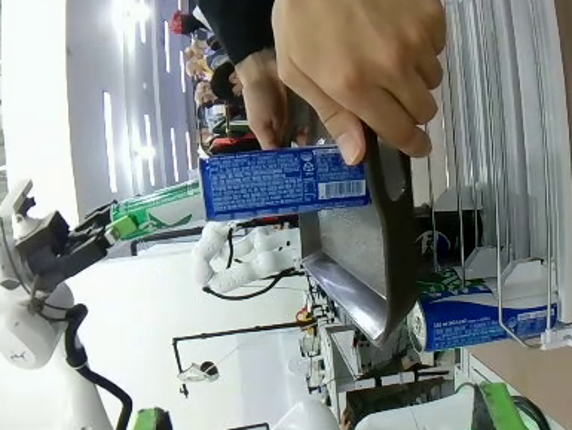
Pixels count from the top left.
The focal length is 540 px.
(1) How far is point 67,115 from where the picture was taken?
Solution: 4.50 meters
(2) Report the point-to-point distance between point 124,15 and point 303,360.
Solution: 4.88 meters
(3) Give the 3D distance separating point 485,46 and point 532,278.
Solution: 0.26 meters
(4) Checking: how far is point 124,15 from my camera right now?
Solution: 6.10 meters
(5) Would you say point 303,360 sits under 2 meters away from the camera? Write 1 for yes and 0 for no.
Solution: 0
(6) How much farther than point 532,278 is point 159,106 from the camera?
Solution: 6.78 meters
